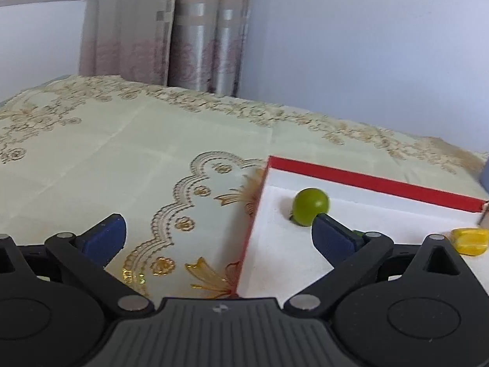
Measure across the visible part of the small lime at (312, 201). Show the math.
Real size ≈ 3.7 cm
Opposite edges: (292, 218), (324, 192)
Size in pixels = √((324 − 292)² + (218 − 192)²) = 41 px
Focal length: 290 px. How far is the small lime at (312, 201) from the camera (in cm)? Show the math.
Distance from the camera = focal length × real size ÷ size in pixels = 290 × 3.7 ÷ 41 = 26.2 cm
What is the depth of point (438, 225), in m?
0.262
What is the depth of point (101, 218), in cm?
23.7
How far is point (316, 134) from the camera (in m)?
0.451
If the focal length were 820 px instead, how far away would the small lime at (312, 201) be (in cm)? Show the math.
Distance from the camera = focal length × real size ÷ size in pixels = 820 × 3.7 ÷ 41 = 74.0 cm
